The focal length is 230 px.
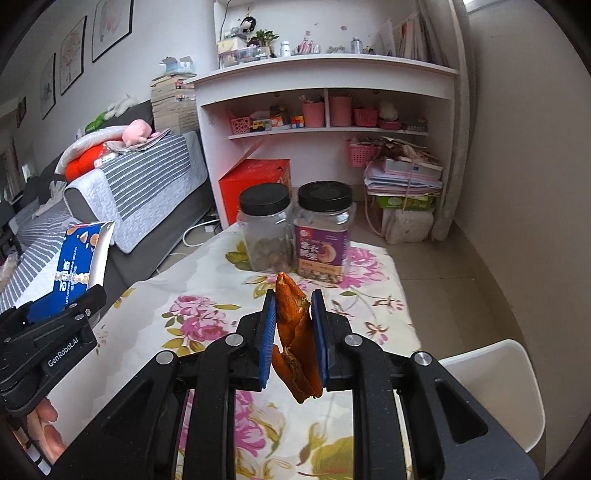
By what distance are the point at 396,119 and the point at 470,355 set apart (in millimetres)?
952

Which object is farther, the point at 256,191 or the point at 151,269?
the point at 151,269

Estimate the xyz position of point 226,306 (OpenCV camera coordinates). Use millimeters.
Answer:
(-129, 122, 394)

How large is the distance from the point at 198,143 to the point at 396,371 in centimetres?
126.5

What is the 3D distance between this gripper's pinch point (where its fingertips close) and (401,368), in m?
0.074

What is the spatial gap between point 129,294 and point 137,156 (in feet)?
1.812

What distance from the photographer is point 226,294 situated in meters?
0.419

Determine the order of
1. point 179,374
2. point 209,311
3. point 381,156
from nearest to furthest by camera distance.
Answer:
1. point 179,374
2. point 209,311
3. point 381,156

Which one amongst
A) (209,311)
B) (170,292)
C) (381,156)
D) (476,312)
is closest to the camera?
(209,311)

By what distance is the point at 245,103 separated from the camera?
1.025 m

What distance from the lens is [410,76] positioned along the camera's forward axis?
0.555 m

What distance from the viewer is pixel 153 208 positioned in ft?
2.611

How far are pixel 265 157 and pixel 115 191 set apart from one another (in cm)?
81.8

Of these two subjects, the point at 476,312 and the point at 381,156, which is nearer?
the point at 476,312

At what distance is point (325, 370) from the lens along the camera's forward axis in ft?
0.214

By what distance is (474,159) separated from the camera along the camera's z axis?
662 mm

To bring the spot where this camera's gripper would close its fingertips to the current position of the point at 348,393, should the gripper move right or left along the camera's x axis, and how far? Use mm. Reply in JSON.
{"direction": "right", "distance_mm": 67}

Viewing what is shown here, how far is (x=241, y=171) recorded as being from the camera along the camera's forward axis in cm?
102.7

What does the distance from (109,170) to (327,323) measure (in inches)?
33.30

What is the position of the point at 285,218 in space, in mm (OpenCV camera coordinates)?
(-19, -38, 390)

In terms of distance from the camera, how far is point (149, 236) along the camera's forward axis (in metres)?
0.794

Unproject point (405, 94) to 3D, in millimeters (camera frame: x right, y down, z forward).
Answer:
(537, -722, 858)

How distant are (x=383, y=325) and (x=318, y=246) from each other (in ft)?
0.561

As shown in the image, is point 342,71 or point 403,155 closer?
point 342,71

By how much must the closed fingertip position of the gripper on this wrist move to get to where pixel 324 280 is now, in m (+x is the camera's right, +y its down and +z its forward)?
(0.052, 0.038, 0.291)

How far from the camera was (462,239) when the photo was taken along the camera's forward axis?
0.784m

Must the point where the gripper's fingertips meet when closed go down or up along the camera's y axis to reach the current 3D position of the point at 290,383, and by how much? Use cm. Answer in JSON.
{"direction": "down", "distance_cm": 3.6}
